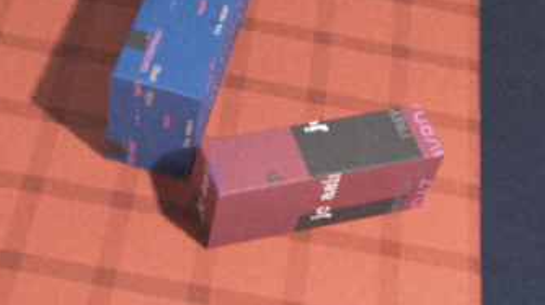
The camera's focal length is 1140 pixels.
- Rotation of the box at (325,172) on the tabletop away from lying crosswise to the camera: 19 deg
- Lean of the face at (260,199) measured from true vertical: 0 deg
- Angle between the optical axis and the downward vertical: 38 deg
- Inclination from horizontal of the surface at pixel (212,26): 0 deg
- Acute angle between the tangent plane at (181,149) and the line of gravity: 0 deg
